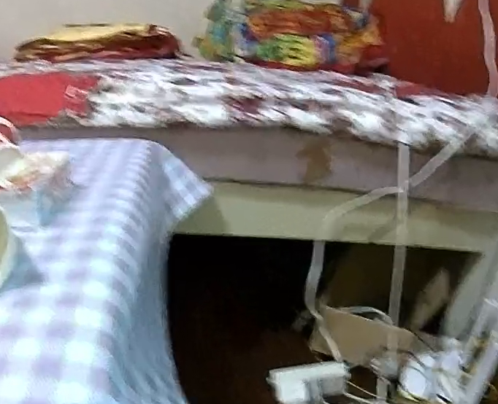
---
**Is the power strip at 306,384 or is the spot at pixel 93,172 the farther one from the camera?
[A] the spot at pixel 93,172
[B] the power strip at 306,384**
B

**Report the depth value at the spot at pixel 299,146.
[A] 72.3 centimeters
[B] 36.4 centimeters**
A

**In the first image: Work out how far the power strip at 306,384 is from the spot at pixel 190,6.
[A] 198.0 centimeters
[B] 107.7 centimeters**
A

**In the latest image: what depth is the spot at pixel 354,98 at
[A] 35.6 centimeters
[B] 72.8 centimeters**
B

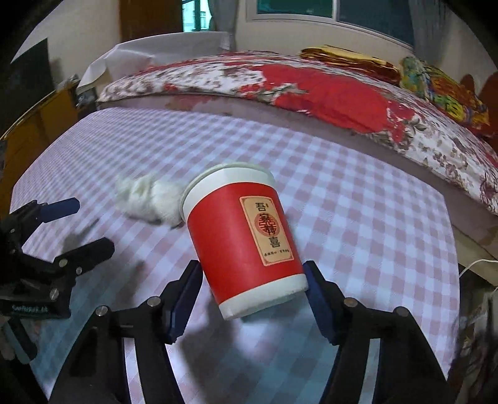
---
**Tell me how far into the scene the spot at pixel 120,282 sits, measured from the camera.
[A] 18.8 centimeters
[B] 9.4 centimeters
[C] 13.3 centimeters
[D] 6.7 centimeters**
C

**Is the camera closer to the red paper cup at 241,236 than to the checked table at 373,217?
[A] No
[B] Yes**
B

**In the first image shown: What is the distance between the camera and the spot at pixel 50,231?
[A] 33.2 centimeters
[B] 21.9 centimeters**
A

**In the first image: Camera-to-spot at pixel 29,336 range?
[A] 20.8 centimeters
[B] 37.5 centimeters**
A

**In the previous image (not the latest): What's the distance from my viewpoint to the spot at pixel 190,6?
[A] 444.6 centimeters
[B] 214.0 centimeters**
B

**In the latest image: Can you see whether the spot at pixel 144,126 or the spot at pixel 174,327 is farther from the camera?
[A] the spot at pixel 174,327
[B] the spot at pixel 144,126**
B

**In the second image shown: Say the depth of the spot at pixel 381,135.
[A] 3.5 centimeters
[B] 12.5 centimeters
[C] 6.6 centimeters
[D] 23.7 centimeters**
D

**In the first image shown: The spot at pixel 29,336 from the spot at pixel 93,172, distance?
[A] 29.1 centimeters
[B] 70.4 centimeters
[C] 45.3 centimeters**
A

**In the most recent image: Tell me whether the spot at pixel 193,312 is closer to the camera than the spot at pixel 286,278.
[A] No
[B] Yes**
A

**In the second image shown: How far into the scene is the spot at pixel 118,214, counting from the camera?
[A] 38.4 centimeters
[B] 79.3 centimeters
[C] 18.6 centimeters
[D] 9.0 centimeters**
C

